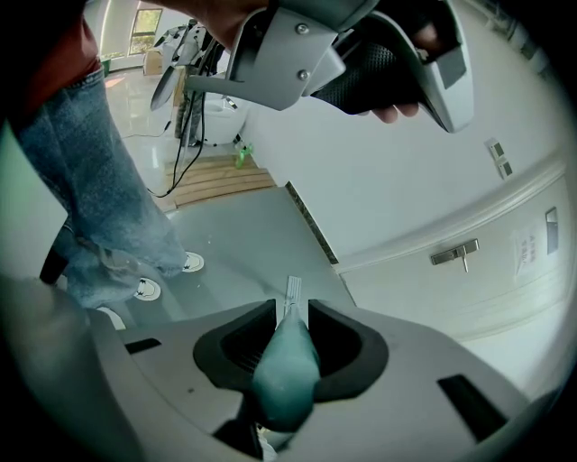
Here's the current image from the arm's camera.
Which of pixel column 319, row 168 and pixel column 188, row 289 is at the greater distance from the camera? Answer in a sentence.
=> Comparing pixel column 319, row 168 with pixel column 188, row 289, the object at greater depth is pixel column 319, row 168.
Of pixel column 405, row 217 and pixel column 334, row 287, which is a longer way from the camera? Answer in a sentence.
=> In terms of distance to the camera, between pixel column 405, row 217 and pixel column 334, row 287 the larger belongs to pixel column 334, row 287.
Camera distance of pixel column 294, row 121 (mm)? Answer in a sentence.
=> The depth of pixel column 294, row 121 is 1164 mm.
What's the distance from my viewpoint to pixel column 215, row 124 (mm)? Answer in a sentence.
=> In this image, the depth of pixel column 215, row 124 is roughly 1395 mm.
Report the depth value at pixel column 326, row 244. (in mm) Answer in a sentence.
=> The z-distance from the camera to pixel column 326, row 244 is 1404 mm.
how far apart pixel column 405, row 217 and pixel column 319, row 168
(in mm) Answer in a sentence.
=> As the crow flies, pixel column 405, row 217 to pixel column 319, row 168 is 825 mm.
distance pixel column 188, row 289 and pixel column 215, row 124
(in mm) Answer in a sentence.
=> Going straight from pixel column 188, row 289 to pixel column 215, row 124 covers 1918 mm.
